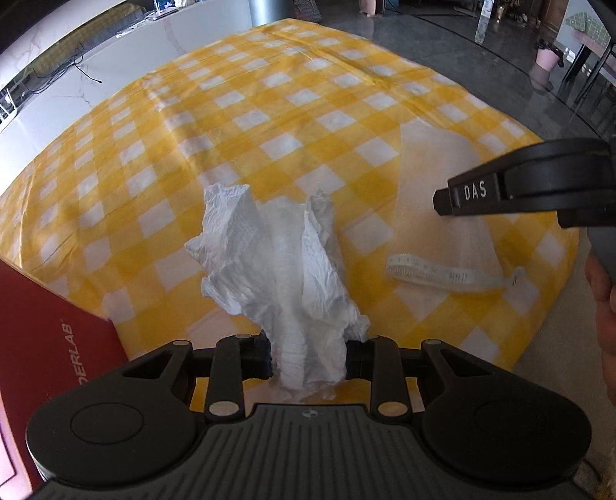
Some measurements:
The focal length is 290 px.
**What's the depth to the yellow-and-white checked tablecloth seen at (293, 115)? A rough figure will do. Say it as you would aloud.**
two hundred fifty-nine millimetres

**Estimate the camera's range to the surface at (268, 340). A rough figure will do. Say it as you would aloud.**
one hundred nine millimetres

**The crumpled white paper towel seen at (277, 262) is less than 200 millimetres from camera, true? Write 1 for yes and 0 for no.**
1

**What distance is the surface at (263, 91) from the camera at? A rough figure will do. Say it as you would aloud.**
two hundred eighty-two millimetres

**What's farther from the viewpoint: the surface at (539, 174) or the surface at (341, 243)?**
the surface at (341, 243)

**From where this photo was taken, how far away is the surface at (129, 55)? A rough figure will do. Say it as you would aloud.**
nine hundred sixty-six millimetres

